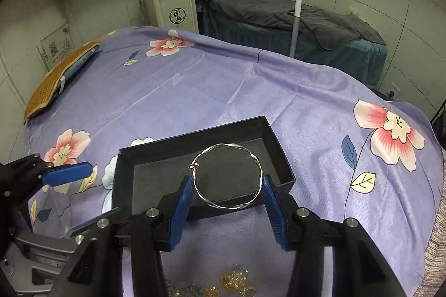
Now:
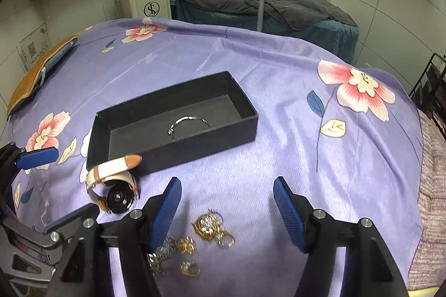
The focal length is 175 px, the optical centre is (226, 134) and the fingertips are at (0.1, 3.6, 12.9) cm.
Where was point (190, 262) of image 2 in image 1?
out of view
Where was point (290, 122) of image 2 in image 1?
[324, 177]
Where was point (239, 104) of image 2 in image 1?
[274, 154]
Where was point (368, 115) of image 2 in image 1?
[397, 166]
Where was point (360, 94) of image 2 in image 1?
[392, 141]
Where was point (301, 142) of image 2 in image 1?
[332, 201]
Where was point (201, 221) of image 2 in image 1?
[228, 275]
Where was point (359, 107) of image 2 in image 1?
[391, 158]
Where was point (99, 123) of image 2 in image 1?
[123, 160]
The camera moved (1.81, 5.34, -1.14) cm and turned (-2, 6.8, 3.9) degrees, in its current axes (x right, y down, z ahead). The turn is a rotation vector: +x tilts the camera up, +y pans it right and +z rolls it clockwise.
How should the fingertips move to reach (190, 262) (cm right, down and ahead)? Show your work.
In image 1: out of view, so can't triangulate
Depth by eye ≈ 12.3 cm
Right of the camera ≈ -3.2 cm
Down from the camera ≈ 11.5 cm
From the fingertips = (right, down, depth) - fingertips = (-3.2, 11.5, 12.3) - (0.1, 3.6, 12.9) = (-3.3, 7.9, -0.6) cm
Is that point where the fingertips would close? no
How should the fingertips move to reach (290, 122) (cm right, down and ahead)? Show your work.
In image 1: (324, 177)
Lens distortion: too large to triangulate
Depth by eye ≈ 20.7 cm
Right of the camera ≈ 8.0 cm
Down from the camera ≈ -1.5 cm
From the fingertips = (right, down, depth) - fingertips = (8.0, -1.5, 20.7) - (0.1, 3.6, 12.9) = (7.9, -5.1, 7.8) cm
Is that point where the fingertips would close? no
